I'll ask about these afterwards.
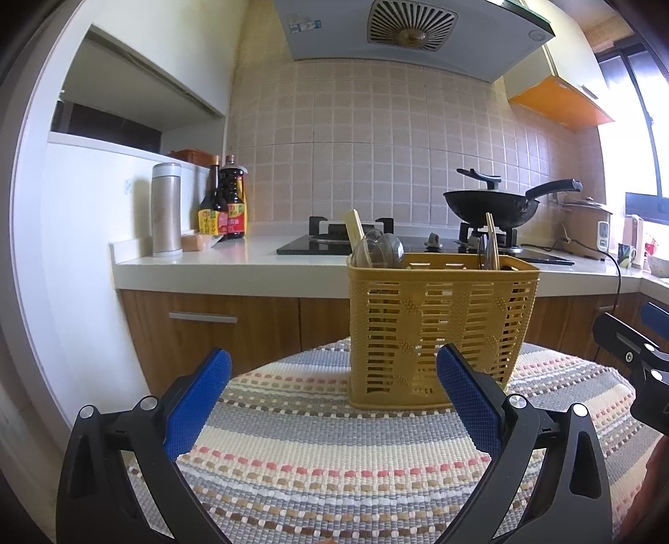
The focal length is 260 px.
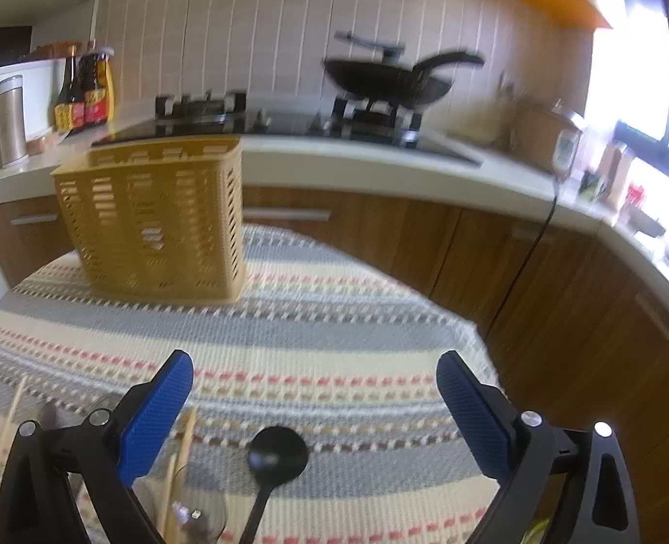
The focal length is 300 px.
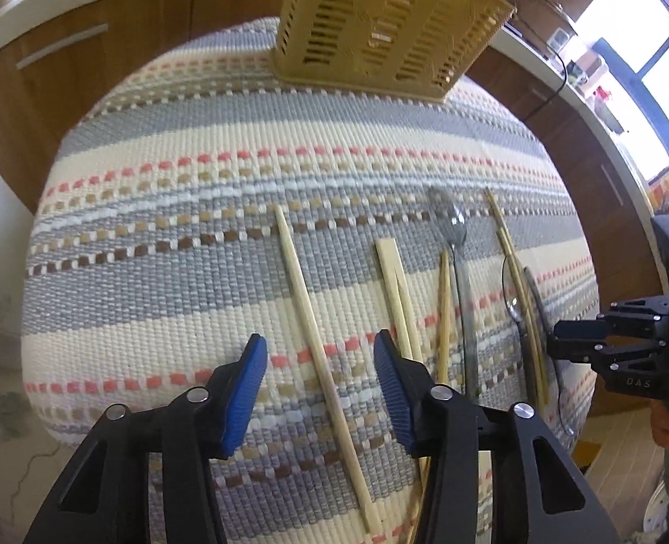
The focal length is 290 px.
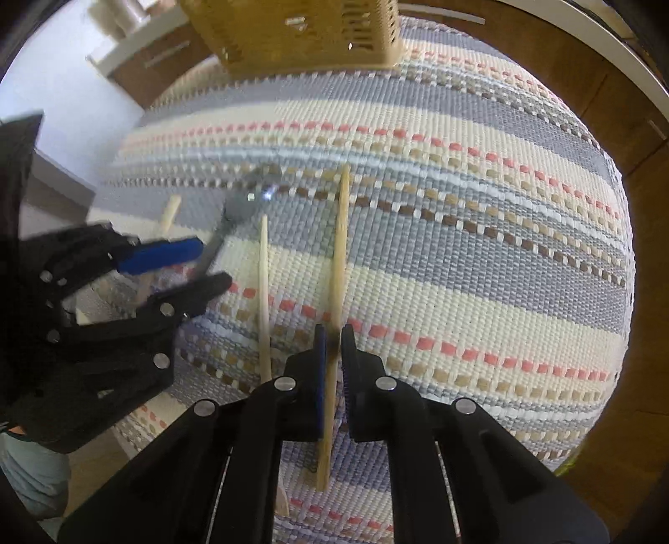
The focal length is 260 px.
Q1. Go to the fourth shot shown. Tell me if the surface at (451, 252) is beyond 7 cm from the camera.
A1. Yes

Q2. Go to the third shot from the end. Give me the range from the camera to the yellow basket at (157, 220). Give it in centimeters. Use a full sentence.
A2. The camera sees the yellow basket at (157, 220) at a depth of 21.2 cm.

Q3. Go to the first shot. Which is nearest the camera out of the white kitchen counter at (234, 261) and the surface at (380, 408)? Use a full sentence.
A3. Weighing the white kitchen counter at (234, 261) against the surface at (380, 408) for camera distance, the nearer is the surface at (380, 408).

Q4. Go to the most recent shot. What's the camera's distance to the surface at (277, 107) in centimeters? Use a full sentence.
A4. The camera sees the surface at (277, 107) at a depth of 18.1 cm.

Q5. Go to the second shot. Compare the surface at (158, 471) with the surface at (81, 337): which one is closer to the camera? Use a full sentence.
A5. Looking at the surface at (158, 471) and the surface at (81, 337), what sits nearer the lens is the surface at (158, 471).

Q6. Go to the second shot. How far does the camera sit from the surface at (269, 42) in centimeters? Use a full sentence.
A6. The surface at (269, 42) lies at roughly 70.3 cm from the camera.

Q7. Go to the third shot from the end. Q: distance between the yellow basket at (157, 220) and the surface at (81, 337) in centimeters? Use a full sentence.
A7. The segment joining the yellow basket at (157, 220) and the surface at (81, 337) has a length of 14.7 cm.

